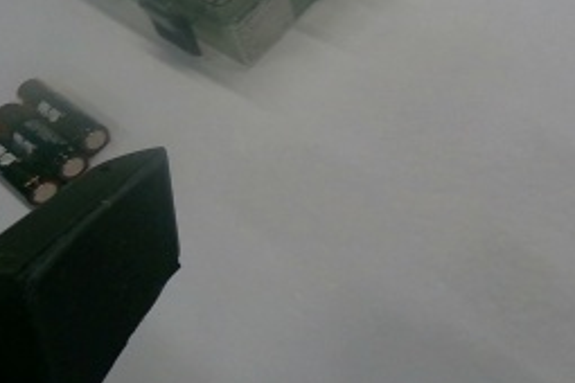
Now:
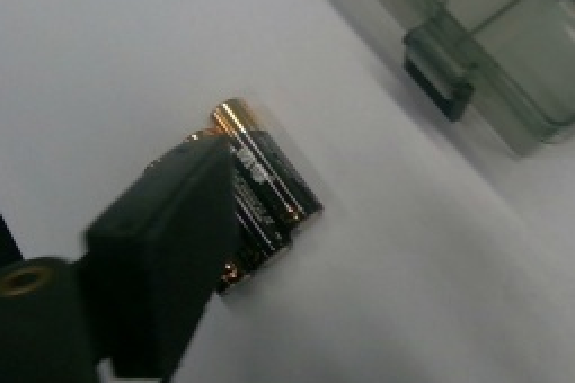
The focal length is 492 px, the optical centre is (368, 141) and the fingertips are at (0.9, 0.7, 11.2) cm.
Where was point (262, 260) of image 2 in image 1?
[59, 169]
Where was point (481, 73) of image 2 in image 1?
[179, 1]
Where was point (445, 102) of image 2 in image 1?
[177, 38]
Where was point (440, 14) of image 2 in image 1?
out of view
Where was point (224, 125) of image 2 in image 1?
[26, 94]
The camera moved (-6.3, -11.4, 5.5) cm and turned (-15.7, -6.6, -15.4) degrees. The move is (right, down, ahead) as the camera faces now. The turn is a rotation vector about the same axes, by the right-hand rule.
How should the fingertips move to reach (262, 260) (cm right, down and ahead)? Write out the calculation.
In image 1: (59, 169)
Lens distortion: small
Corrected for the turn = (59, 169) rotated by (15.7, 6.6, 15.4) degrees = (143, -39)
Disparity in y = -39 − 260 = -299 px
Pixels from centre = -39 − 141 = -180 px
Depth = (focal length × move down − pixels from centre × move ahead) / disparity = (492 × (-11.4) − (-180) × 5.5) / (-299) = (-5608.8 − (-990)) / (-299) = -4618.8 / (-299) = 15.4 cm
Right of the camera = (x − centre x) × depth / focal length = (262 − 368) × 15.4 / 492 = -3.3 cm
Down from the camera = (y − centre y) × depth / focal length = (260 − 141) × 15.4 / 492 = 3.7 cm
From the fingertips = (right, down, depth) − fingertips = (-3.3, 3.7, 15.4) − (0.9, 0.7, 11.2) = (-4.2, 3.0, 4.2) cm
Between the fingers? no
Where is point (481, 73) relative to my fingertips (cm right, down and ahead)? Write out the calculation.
In image 1: (179, 1)
Lens distortion: small
Corrected for the turn = (179, 1) rotated by (15.7, 6.6, 15.4) degrees = (287, -197)
Disparity in y = -197 − 73 = -270 px
Pixels from centre = -197 − 141 = -338 px
Depth = (focal length × move down − pixels from centre × move ahead) / disparity = (492 × (-11.4) − (-338) × 5.5) / (-270) = (-5608.8 − (-1859)) / (-270) = -3749.8 / (-270) = 13.9 cm
Right of the camera = (x − centre x) × depth / focal length = (481 − 368) × 13.9 / 492 = 3.2 cm
Down from the camera = (y − centre y) × depth / focal length = (73 − 141) × 13.9 / 492 = -1.9 cm
From the fingertips = (right, down, depth) − fingertips = (3.2, -1.9, 13.9) − (0.9, 0.7, 11.2) = (2.3, -2.6, 2.7) cm
Between the fingers? no
